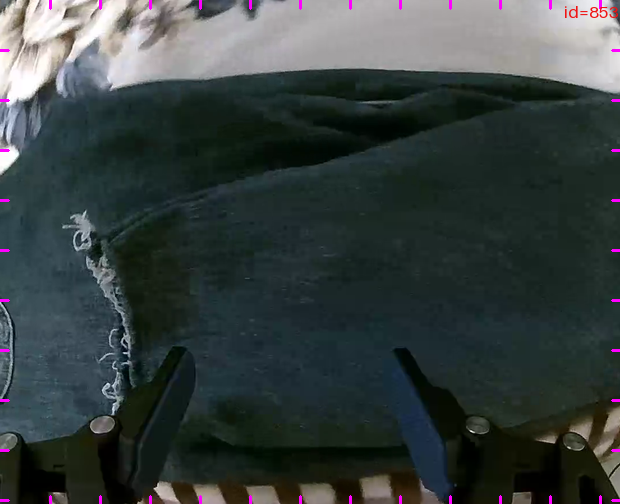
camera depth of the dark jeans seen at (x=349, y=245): 151 mm
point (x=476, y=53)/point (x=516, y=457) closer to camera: Point (x=516, y=457)
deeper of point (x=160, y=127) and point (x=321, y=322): Point (x=160, y=127)
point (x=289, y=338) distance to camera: 153 mm
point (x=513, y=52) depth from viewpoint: 161 mm
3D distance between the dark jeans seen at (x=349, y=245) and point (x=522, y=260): 80 mm
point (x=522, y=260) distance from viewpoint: 136 mm
